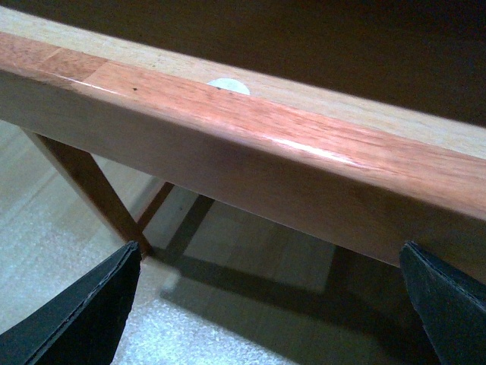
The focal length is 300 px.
(1) to get to the pull-out tray seen at 250,128, which way does the gripper go and how far on each axis
(in cm) Spell it out.
Solution: One centimetre left, four centimetres up, two centimetres forward
